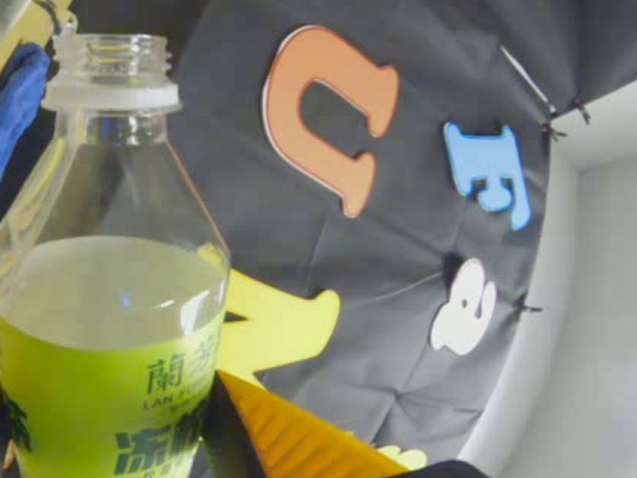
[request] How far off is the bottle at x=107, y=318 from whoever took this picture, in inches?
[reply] 3.7 in
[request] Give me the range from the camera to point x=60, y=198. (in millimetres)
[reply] 93 mm
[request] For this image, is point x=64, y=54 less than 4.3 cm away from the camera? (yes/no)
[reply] No
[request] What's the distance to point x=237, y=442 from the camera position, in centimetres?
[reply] 11.3 cm
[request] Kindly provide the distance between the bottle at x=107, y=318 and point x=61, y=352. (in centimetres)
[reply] 1.4 cm
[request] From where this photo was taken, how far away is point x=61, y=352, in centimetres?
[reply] 9.2 cm
